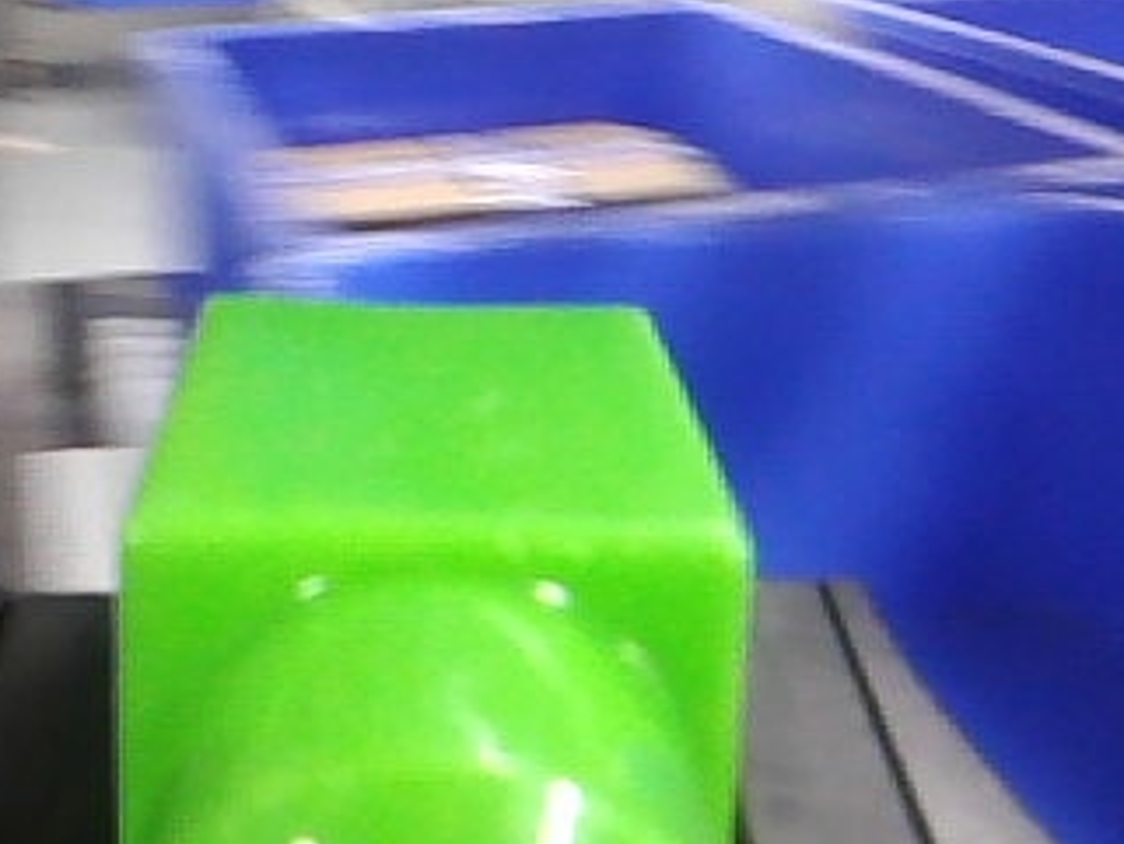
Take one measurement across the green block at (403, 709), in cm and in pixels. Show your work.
Real size: about 3.2 cm
Endpoints: (120, 709), (740, 709)
Apparent size = 740 - 120 = 620 px
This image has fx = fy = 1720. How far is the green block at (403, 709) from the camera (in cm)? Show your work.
Distance = focal length * real size / apparent size = 1720 * 3.2 / 620 = 8.9 cm
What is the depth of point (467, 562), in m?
0.09
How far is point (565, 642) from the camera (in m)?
0.09
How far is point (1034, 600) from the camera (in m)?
0.65
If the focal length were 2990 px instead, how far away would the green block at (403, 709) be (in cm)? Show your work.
Distance = focal length * real size / apparent size = 2990 * 3.2 / 620 = 15.4 cm
